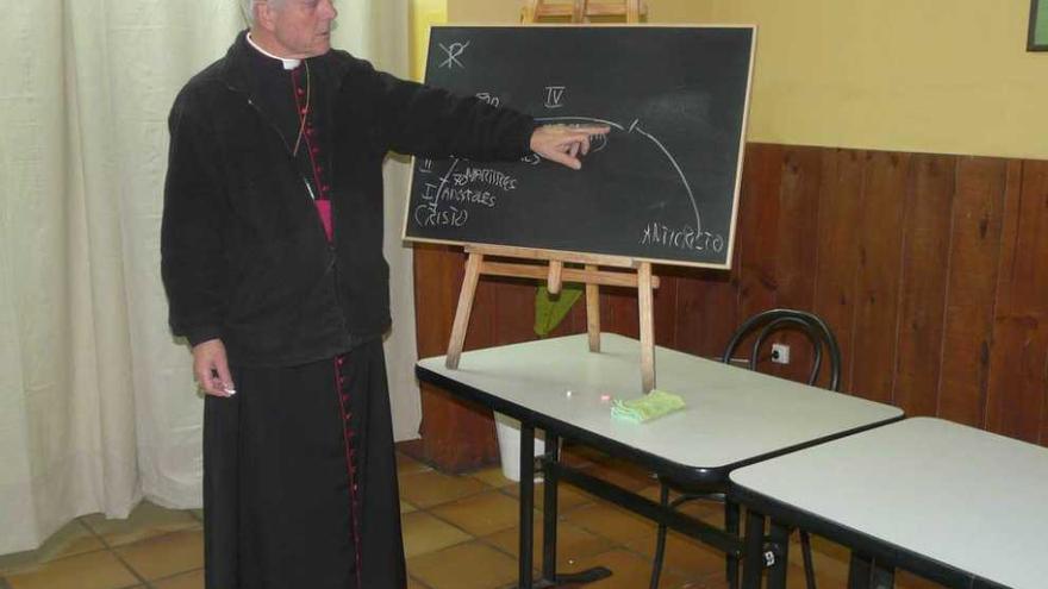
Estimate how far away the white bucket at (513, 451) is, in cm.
380.0
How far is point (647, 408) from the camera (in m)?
2.285
